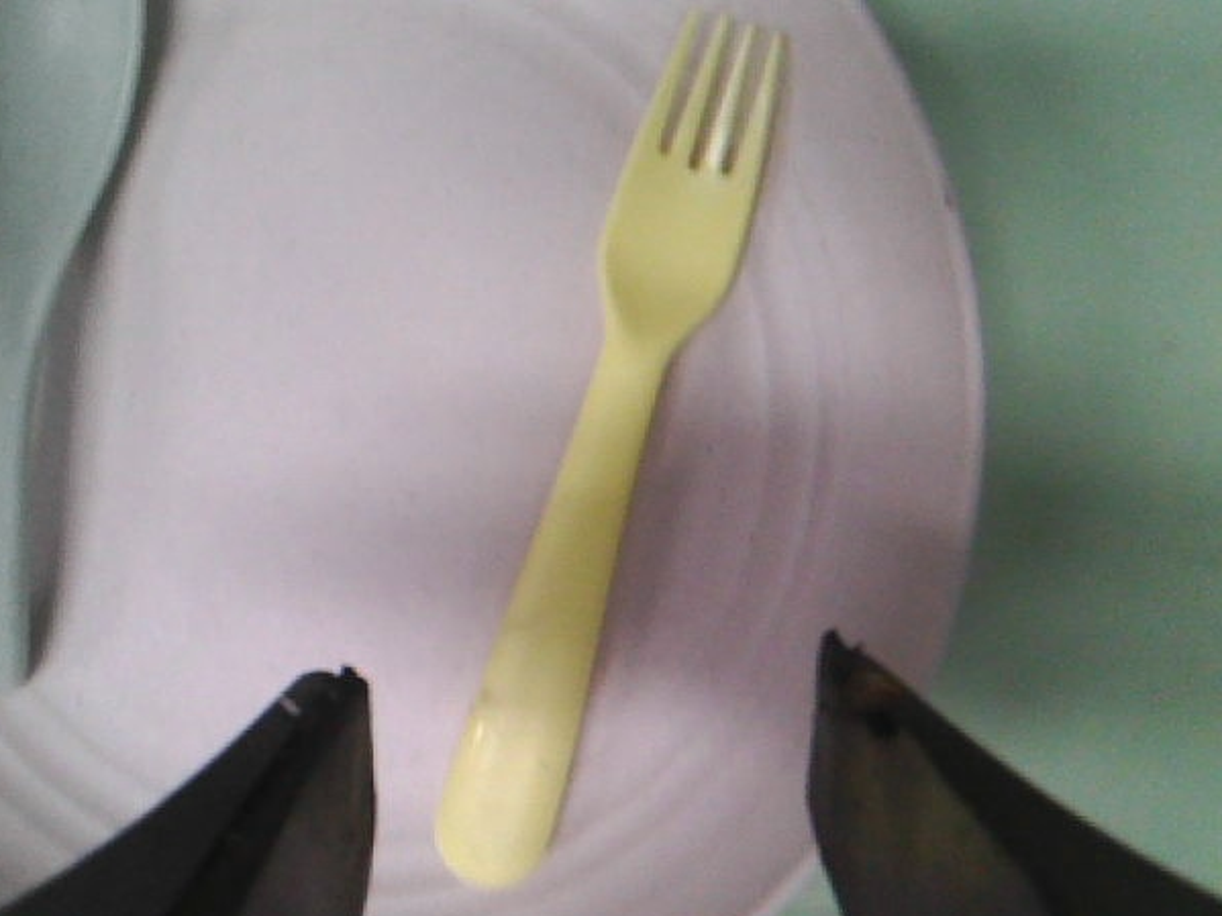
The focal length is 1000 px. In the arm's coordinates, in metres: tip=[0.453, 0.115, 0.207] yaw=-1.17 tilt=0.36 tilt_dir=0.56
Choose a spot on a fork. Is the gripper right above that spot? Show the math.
Fork: pixel (676, 233)
Where the gripper would land: (614, 628)
Gap right in the image ≈ 0.013 m
Gap up in the image ≈ 0.074 m
Image right, in the arm's axes = (cos(yaw), sin(yaw)) = (cos(-1.17), sin(-1.17)) = (0.390, -0.921)
Image up, in the arm's axes = (-sin(yaw), cos(yaw)) = (0.921, 0.390)
Move = gap right × image right + gap up × image up = 0.013 × (0.390, -0.921) + 0.074 × (0.921, 0.390) = (0.073, 0.017) m
Target = tip + move = (0.453, 0.115) + (0.073, 0.017) = (0.526, 0.132) m
Length of the move = √(0.073² + 0.017²) = 0.075 m
Lined up (within 0.02 m)? 0.075 ≥ 0.02, so no
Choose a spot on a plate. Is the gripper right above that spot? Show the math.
Plate: pixel (321, 353)
Where the gripper would land: (614, 628)
Gap right in the image ≈ -0.055 m
Gap up in the image ≈ 0.054 m
Image right, in the arm's axes = (cos(yaw), sin(yaw)) = (cos(-1.17), sin(-1.17)) = (0.390, -0.921)
Image up, in the arm's axes = (-sin(yaw), cos(yaw)) = (0.921, 0.390)
Move = gap right × image right + gap up × image up = -0.055 × (0.390, -0.921) + 0.054 × (0.921, 0.390) = (0.028, 0.072) m
Target = tip + move = (0.453, 0.115) + (0.028, 0.072) = (0.481, 0.187) m
Length of the move = √(0.028² + 0.072²) = 0.077 m
Lined up (within 0.02 m)? 0.077 ≥ 0.02, so no
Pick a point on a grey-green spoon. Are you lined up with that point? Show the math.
Grey-green spoon: pixel (35, 74)
Where the gripper would land: (614, 628)
Gap right in the image ≈ -0.102 m
Gap up in the image ≈ 0.105 m
Image right, in the arm's axes = (cos(yaw), sin(yaw)) = (cos(-1.17), sin(-1.17)) = (0.390, -0.921)
Image up, in the arm's axes = (-sin(yaw), cos(yaw)) = (0.921, 0.390)
Move = gap right × image right + gap up × image up = -0.102 × (0.390, -0.921) + 0.105 × (0.921, 0.390) = (0.057, 0.135) m
Target = tip + move = (0.453, 0.115) + (0.057, 0.135) = (0.510, 0.250) m
Length of the move = √(0.057² + 0.135²) = 0.147 m
Lined up (within 0.02 m)? 0.147 ≥ 0.02, so no
